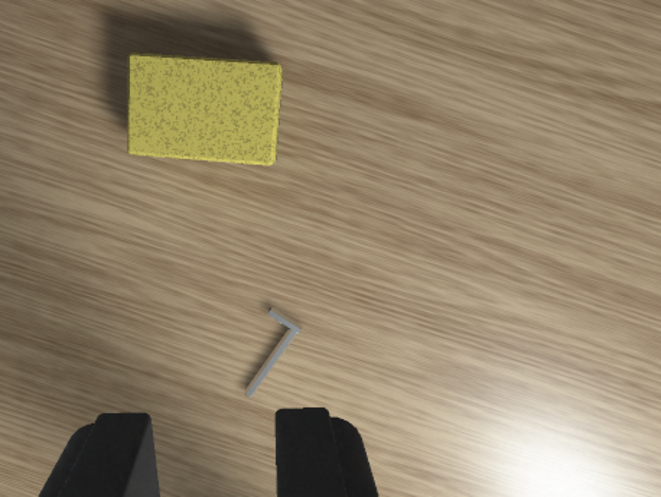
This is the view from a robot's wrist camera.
- In terms of depth, which comes first from the camera: the sponge seen at 204,109 or the hex key seen at 276,351?
= sponge
- What's the depth to the surface at 390,314? (in mm) Digits only.
= 394
- is the surface at 22,331 closer than 800 millimetres to the camera
Write 1 for yes and 0 for no.
= 1
- distance the sponge seen at 204,109 and the surface at 645,23
(in mm) Digits only.
= 286
- What's the distance to the surface at 645,23 from the camera position? (in mm) Digits only.
= 360
- Tell me the distance from the viewpoint to the surface at 576,304. (in mm) Digits only.
= 399
- Compute the depth of the surface at 624,480 in camera coordinates. (in mm) Digits only.
= 431
